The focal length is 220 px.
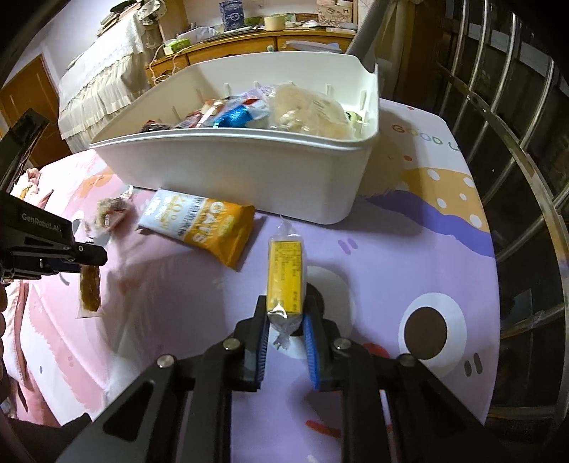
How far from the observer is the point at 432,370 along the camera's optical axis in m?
0.111

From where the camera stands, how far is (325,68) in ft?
0.754

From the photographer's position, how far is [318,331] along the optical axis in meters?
0.087

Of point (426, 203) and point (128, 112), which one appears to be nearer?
point (426, 203)

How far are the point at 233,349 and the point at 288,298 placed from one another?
0.034m

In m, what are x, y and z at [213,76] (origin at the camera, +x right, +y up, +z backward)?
(-0.126, 0.296, -0.283)

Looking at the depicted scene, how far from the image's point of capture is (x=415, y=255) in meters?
0.155

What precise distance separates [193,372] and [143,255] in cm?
15.9

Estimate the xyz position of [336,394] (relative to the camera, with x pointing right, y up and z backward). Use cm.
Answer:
(3.3, -9.5, -11.4)

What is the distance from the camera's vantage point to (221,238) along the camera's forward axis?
157 millimetres

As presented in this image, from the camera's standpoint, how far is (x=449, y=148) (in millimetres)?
223

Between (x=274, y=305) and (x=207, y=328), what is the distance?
7.6 centimetres

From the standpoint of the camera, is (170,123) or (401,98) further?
(401,98)

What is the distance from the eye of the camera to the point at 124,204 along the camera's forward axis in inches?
7.90

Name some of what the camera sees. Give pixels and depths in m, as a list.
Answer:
- white bin [231,178]: 0.152 m

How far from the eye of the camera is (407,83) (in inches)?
18.77

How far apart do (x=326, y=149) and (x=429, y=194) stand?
0.153 meters

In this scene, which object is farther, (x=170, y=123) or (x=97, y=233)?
(x=170, y=123)
